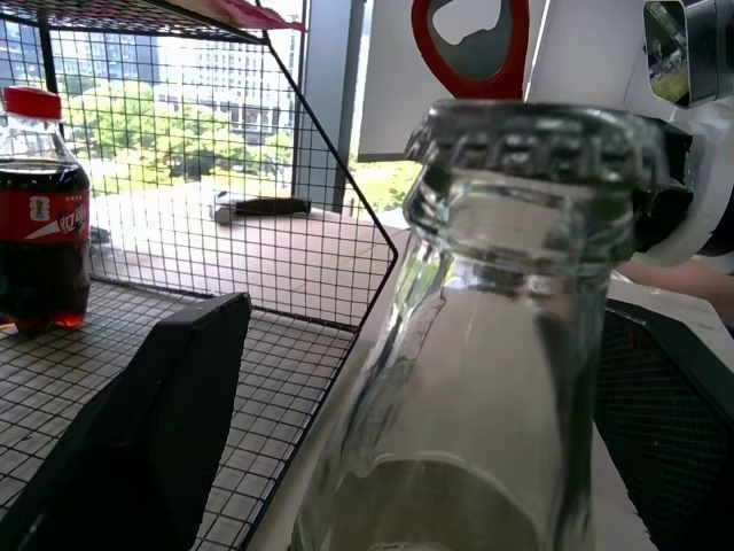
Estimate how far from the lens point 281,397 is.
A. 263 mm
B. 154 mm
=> A. 263 mm
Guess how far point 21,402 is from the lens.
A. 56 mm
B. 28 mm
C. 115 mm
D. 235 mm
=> D. 235 mm
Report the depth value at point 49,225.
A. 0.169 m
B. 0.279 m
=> B. 0.279 m
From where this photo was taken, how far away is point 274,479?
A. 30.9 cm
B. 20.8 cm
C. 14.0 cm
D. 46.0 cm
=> B. 20.8 cm
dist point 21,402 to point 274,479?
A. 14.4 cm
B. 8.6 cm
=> A. 14.4 cm
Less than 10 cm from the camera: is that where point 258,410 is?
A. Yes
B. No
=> B. No
